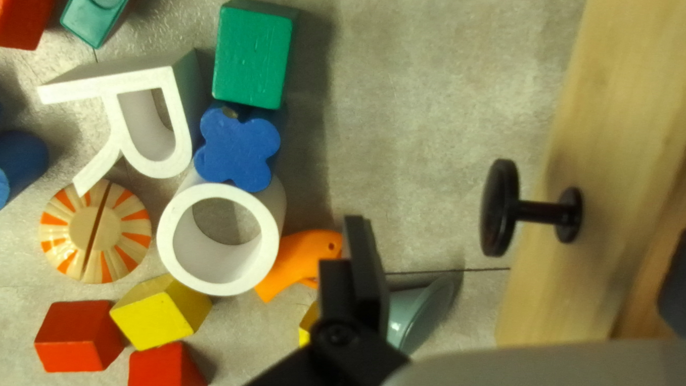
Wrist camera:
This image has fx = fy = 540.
Of the surface at 295,57 and the surface at 359,314, the one nearer the lens is the surface at 359,314.
Of the surface at 188,288 and the surface at 339,329, the one nearer the lens is the surface at 339,329.
The surface at 244,133 lies at roughly 24 centimeters from the camera.
The real-world distance between the surface at 359,314 and the surface at 81,36 is approximately 20 centimeters.
The distance between the lens and the surface at 81,36 is 24 centimeters.
Between the surface at 339,329 and the surface at 103,43, the distance is 20 centimeters.
Between the surface at 188,288 and the surface at 295,57, the distance is 14 centimeters.
